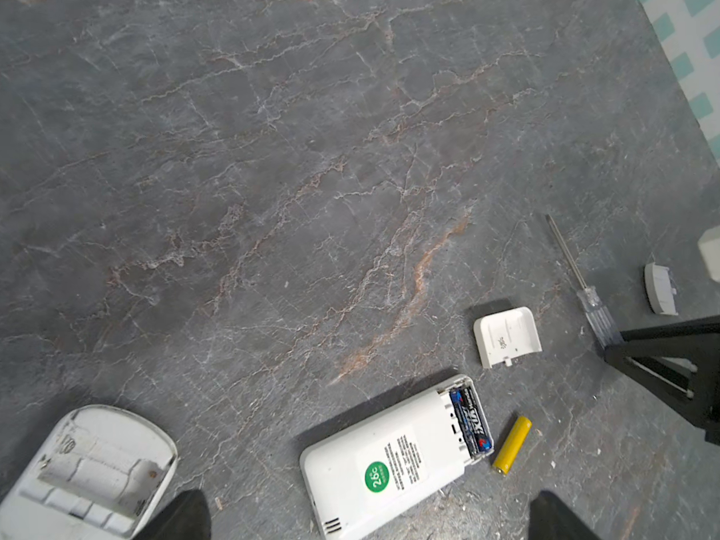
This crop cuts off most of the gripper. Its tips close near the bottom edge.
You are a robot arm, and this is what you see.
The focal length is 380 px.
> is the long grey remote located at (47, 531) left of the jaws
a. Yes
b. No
a.
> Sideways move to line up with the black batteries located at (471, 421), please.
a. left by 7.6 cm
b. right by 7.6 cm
b.
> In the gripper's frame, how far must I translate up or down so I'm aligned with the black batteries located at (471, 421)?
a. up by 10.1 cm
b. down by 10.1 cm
b.
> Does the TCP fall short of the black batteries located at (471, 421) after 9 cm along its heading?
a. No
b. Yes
b.
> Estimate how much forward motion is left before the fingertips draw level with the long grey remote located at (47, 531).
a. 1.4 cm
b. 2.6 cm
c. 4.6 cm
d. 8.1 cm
c.
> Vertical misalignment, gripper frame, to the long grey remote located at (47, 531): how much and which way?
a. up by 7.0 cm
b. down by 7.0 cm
b.
